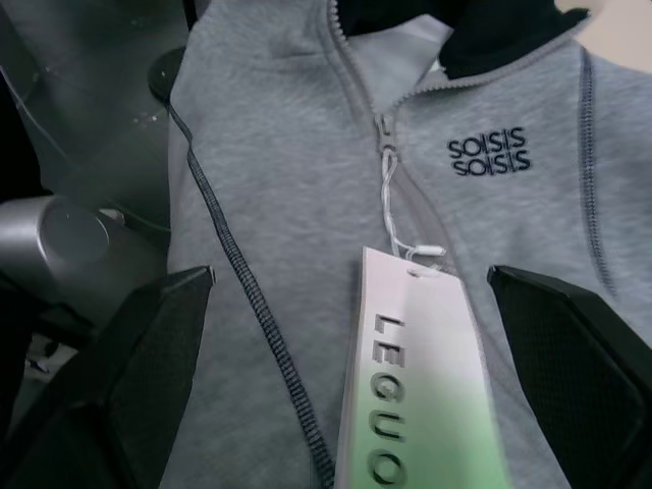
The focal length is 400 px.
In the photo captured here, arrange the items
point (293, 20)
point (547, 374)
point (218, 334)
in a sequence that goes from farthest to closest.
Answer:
point (293, 20) → point (218, 334) → point (547, 374)

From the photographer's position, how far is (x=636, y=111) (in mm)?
182

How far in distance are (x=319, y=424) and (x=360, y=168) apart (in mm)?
116

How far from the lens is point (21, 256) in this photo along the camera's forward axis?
0.945ft

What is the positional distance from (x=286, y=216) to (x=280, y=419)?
0.276 ft

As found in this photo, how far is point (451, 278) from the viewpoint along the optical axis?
154 millimetres

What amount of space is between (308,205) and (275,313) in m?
0.053

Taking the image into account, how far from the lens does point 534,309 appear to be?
0.085 meters

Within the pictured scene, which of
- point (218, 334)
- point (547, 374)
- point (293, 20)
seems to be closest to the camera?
point (547, 374)

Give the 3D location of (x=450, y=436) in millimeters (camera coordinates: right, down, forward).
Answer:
(36, 54, 111)

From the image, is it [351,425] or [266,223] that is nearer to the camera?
[351,425]

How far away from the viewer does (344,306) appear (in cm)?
16.1

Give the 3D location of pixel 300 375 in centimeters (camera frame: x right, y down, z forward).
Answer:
(-0.8, 4.8, 14.8)

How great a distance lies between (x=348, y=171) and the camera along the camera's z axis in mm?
195

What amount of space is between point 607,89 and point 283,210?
0.164 meters

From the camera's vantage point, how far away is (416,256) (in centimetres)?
17.6

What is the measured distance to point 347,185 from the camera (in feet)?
0.629

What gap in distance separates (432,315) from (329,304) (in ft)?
0.135

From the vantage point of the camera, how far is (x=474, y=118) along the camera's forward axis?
20.2 centimetres

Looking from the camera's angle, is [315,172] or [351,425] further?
[315,172]

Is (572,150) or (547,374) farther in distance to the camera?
(572,150)

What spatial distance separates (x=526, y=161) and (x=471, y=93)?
0.046 m

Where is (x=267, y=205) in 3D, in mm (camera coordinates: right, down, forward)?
(-24, -18, 184)
